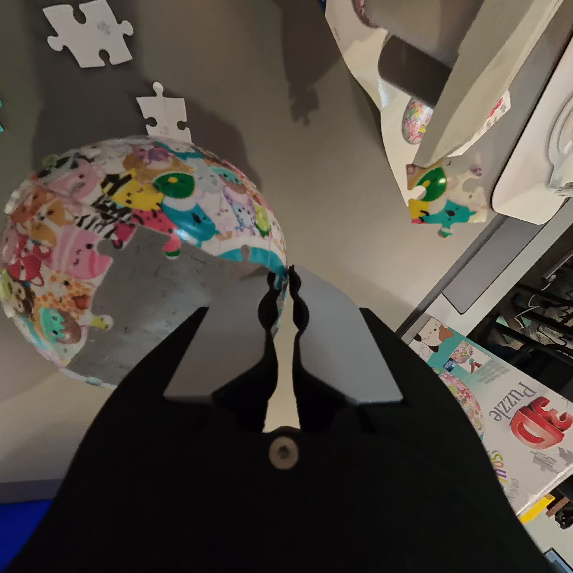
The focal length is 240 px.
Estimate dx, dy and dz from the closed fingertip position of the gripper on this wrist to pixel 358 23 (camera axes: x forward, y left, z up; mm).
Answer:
(34, -54, 183)

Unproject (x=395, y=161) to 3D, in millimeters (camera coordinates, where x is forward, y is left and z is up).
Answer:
(237, -107, 123)

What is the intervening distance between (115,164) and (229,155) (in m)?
0.119

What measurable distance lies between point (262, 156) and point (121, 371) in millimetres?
175

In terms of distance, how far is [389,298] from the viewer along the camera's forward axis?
323 mm

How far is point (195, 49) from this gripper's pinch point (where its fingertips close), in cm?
15.1

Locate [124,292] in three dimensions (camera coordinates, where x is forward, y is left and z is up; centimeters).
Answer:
(8.0, 5.4, -0.2)

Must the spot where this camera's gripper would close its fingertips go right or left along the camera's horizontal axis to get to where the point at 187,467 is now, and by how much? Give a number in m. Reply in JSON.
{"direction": "left", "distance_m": 0.019}

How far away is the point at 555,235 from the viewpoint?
40.5 cm

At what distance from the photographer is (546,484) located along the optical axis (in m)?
0.233

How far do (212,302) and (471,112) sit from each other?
11.7 centimetres

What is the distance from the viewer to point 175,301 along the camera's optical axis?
0.290ft

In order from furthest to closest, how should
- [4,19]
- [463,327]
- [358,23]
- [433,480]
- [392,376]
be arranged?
[463,327], [358,23], [4,19], [392,376], [433,480]

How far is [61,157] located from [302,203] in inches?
6.61

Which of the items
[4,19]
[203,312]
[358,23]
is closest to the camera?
[203,312]

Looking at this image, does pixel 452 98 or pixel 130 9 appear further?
pixel 130 9

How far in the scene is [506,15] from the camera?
0.068 metres

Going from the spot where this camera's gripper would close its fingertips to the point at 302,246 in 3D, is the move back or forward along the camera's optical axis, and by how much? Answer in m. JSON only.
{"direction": "forward", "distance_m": 0.098}

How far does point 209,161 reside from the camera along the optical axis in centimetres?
10.0

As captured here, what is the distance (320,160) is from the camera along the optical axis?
210 millimetres

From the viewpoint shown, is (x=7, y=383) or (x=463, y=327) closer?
(x=7, y=383)

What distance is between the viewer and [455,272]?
0.351 m

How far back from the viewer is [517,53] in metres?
0.073

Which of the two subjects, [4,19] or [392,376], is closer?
[392,376]

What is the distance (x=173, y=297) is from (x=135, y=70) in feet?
0.511

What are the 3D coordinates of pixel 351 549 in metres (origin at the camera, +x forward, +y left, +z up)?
(0.038, -0.010, -0.042)
